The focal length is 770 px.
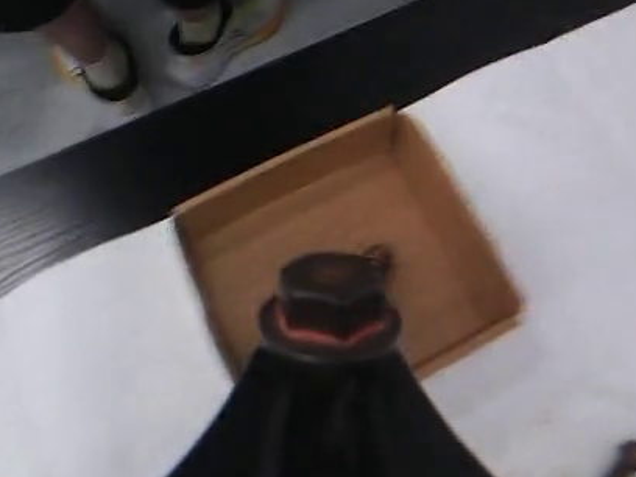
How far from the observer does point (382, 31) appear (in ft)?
1.95

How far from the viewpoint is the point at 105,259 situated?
502 mm

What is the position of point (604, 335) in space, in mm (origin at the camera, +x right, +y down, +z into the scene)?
(188, 63, 515)

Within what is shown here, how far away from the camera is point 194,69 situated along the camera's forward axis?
135.2cm

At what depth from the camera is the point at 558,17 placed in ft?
2.01

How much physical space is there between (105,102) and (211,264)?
3.153ft

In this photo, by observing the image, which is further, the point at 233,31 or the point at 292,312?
the point at 233,31

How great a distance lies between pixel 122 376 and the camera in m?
0.47

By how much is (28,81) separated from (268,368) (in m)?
1.42

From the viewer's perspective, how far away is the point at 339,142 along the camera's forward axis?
0.50 metres

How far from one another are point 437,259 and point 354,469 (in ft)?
1.29

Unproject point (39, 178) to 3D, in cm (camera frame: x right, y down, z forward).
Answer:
(-19.0, -4.1, 52.5)

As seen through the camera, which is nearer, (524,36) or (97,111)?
(524,36)

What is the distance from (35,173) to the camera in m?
0.53

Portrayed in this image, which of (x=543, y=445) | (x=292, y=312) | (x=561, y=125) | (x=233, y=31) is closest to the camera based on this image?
(x=292, y=312)

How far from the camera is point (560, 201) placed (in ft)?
1.81

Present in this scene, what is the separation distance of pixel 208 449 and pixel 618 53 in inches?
23.56
